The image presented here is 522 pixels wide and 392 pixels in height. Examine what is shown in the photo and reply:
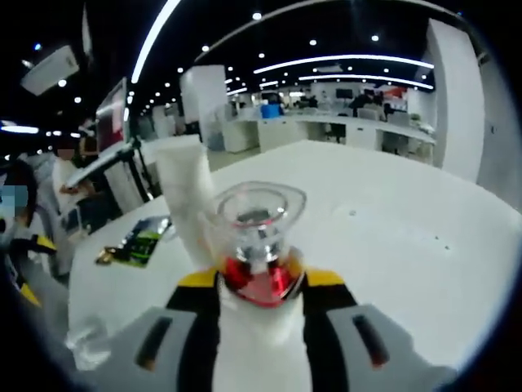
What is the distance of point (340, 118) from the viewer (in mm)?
2345

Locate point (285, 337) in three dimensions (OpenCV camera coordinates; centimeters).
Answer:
(2.5, 15.1, 13.2)

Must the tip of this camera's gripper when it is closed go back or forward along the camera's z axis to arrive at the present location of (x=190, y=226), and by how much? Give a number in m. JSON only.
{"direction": "back", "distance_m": 0.019}

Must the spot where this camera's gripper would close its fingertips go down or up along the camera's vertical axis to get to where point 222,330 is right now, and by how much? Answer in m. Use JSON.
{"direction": "down", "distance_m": 0.097}

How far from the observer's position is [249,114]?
3101mm

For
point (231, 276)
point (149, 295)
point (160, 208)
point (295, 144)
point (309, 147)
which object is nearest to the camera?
point (231, 276)

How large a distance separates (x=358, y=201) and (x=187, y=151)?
1.172 ft

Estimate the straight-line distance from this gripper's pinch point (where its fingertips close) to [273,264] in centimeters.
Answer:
5.5

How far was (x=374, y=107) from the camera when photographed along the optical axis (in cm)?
258.9

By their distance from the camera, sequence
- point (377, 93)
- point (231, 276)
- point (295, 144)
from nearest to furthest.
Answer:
point (231, 276) → point (295, 144) → point (377, 93)

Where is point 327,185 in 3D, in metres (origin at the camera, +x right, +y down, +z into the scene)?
(0.168, -0.023, 0.413)

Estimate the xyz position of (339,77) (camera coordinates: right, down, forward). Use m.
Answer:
(2.452, -3.661, 4.023)

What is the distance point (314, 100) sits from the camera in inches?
189.06

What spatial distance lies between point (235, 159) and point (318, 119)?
1742 millimetres

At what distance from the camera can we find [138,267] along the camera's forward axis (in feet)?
0.743

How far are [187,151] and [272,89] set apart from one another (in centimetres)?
611.4

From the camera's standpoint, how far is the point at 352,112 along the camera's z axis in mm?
2615

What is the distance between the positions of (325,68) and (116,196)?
6062 millimetres

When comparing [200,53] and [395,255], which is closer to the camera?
[395,255]

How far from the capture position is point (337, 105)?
441.1 centimetres

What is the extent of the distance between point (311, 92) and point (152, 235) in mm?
5881

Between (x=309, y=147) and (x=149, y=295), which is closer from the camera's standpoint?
(x=149, y=295)

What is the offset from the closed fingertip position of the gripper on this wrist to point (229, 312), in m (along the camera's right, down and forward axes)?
(-0.049, 0.085, 0.038)

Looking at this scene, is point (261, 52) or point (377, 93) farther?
point (261, 52)

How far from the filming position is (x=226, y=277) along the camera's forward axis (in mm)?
85

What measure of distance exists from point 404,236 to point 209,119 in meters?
4.687

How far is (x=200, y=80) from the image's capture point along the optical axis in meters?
3.580
